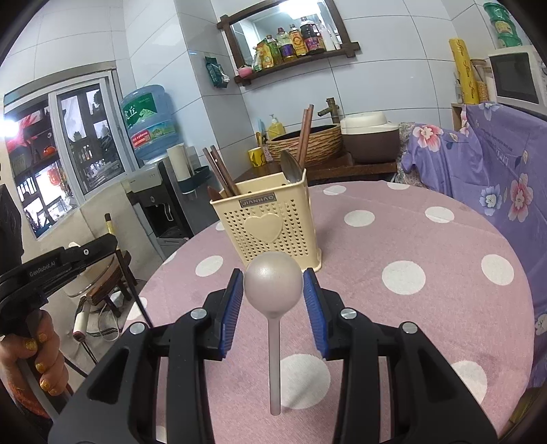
[request] Pick the farther one: pixel [114, 159] or the metal spoon @ [292, 169].
[reply] Pixel [114, 159]
[request] The grey spoon @ [274, 290]: less than 6 centimetres from camera? Yes or no?
[reply] No
[request] What's farther from the viewpoint: the round table @ [427, 273] or pixel [99, 292]?
[reply] Pixel [99, 292]
[request] At what distance from the camera does the holder @ [270, 232] appear? Write numbers in words.
[reply] Thirty-one centimetres
[request] Pixel [161, 272] closer than 27 centimetres to the lens? Yes or no?
[reply] No
[request] I want to know how far pixel [277, 111] is from the camera. Write numbers in words.
[reply] One hundred eighteen centimetres
[request] i need the depth for pixel [282, 97]
Write numbers in words.
[reply] One hundred twelve centimetres
[request] How far back is pixel [293, 102] relative to pixel [268, 194], as seen by the camera? Write numbers in words.
[reply] Eighty-four centimetres
